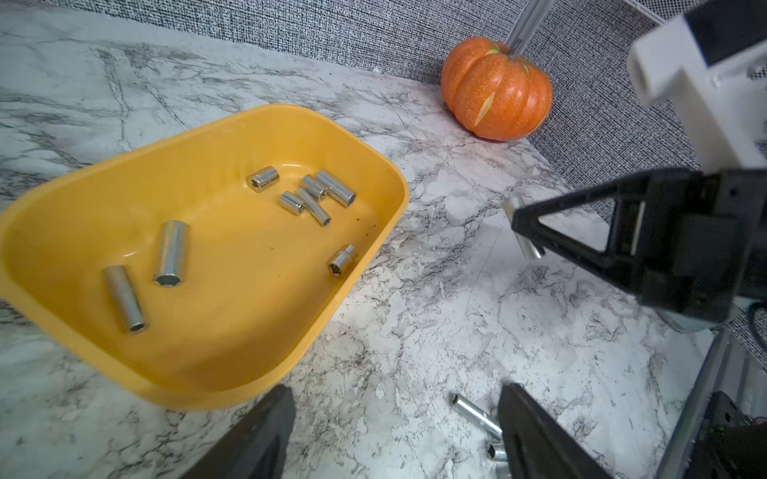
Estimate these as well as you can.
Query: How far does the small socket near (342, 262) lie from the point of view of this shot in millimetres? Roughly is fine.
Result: Approx. 240 mm.
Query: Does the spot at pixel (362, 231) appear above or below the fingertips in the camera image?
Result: Above.
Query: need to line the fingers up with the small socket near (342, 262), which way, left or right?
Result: Left.
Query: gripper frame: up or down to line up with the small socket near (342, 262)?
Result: Down.
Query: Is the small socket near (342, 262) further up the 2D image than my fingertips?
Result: Yes.
